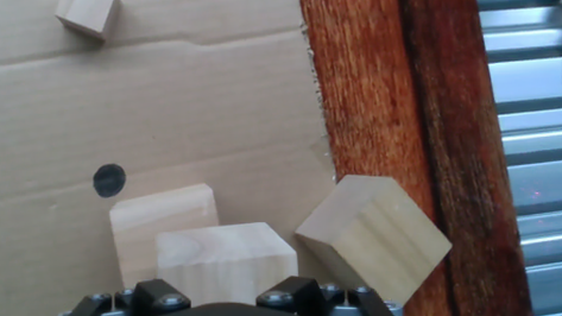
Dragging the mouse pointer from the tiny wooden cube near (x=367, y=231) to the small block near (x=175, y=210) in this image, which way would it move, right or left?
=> Left.
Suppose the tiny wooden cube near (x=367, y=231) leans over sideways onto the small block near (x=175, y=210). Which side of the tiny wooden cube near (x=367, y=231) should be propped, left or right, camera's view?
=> Left.
